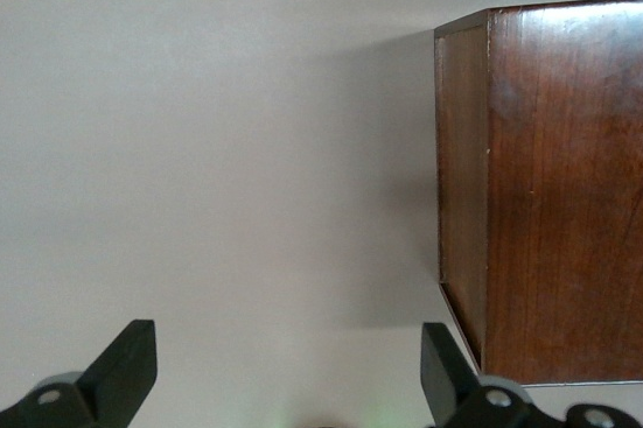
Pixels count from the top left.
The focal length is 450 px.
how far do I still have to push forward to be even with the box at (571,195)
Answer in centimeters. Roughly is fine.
Approximately 22 centimetres

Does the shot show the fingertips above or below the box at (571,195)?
Below

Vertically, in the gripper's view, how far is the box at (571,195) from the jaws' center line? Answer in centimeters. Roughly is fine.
Up 3 centimetres

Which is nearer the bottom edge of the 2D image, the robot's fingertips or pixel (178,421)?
Pixel (178,421)

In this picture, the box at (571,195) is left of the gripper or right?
Right

